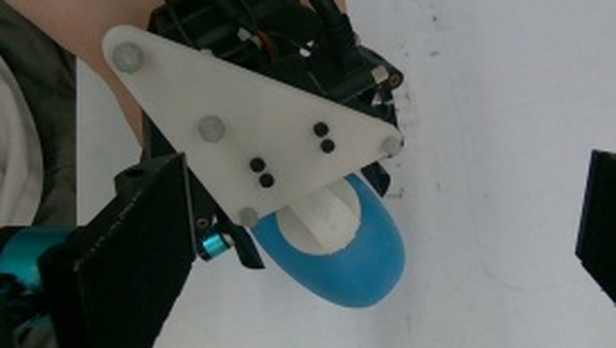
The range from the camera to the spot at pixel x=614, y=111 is 40.1 centimeters.
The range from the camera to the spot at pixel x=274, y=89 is 14.8 centimeters.
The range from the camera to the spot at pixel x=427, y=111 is 39.5 centimeters.
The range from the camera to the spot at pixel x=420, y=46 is 40.3 centimeters.
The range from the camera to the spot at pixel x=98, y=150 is 38.3 centimeters.
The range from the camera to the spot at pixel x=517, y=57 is 40.5 centimeters.
